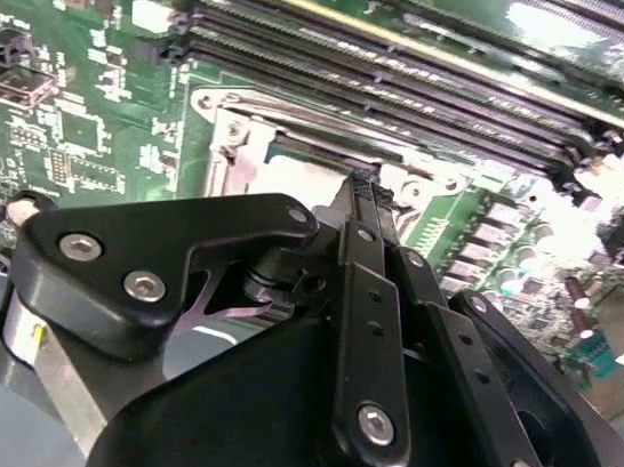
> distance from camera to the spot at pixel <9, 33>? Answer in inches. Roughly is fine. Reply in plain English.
The spot at pixel <9, 33> lies at roughly 6 in from the camera.
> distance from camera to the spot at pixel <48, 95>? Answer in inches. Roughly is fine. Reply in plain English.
The spot at pixel <48, 95> lies at roughly 7 in from the camera.
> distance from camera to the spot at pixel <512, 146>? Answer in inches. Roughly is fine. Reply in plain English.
The spot at pixel <512, 146> lies at roughly 6 in from the camera.
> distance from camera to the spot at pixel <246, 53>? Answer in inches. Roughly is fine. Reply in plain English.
The spot at pixel <246, 53> lies at roughly 6 in from the camera.
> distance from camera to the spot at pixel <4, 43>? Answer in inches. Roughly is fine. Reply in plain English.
The spot at pixel <4, 43> lies at roughly 6 in from the camera.
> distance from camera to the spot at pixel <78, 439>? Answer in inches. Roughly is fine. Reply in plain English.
The spot at pixel <78, 439> lies at roughly 3 in from the camera.
